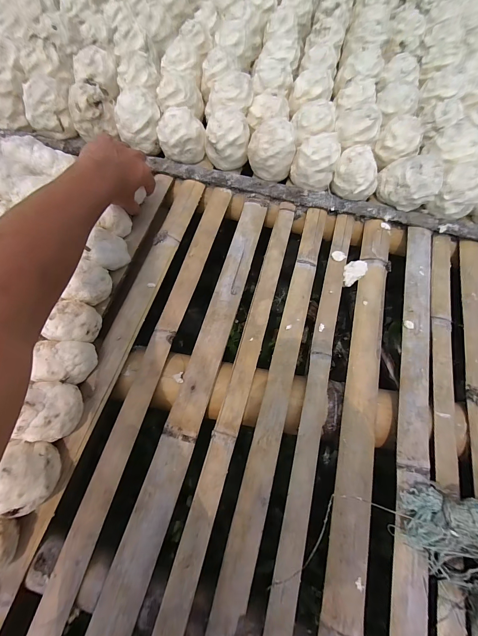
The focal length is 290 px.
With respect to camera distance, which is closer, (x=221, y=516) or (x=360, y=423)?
(x=221, y=516)

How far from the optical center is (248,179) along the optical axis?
1.787 feet

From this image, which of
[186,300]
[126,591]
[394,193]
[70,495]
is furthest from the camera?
[394,193]

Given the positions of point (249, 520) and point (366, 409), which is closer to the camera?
point (249, 520)

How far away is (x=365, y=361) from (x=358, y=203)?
0.305 meters

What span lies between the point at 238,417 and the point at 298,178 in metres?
0.433

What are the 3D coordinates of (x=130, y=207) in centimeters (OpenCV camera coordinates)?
(-17.6, -17.9, 46.1)

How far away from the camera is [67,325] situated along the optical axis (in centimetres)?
37.4

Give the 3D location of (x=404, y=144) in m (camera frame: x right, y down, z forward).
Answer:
(0.299, -0.314, 0.517)

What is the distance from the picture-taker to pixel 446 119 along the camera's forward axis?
539 millimetres

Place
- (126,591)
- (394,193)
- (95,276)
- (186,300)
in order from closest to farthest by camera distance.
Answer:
(126,591) < (95,276) < (186,300) < (394,193)

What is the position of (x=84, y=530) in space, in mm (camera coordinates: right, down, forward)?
(-180, 248, 331)

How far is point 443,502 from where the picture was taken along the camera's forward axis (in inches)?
12.95

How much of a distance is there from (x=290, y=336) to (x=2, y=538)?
402mm

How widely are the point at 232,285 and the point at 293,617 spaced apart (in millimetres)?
416

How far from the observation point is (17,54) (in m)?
0.543

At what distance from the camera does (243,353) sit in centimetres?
42.7

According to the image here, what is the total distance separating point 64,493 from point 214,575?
20.1 cm

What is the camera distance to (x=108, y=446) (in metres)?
0.371

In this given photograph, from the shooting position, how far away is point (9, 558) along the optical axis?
0.302m

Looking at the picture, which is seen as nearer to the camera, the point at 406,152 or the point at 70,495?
the point at 70,495

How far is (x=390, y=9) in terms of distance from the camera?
0.667 metres

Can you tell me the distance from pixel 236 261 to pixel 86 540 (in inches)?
16.58
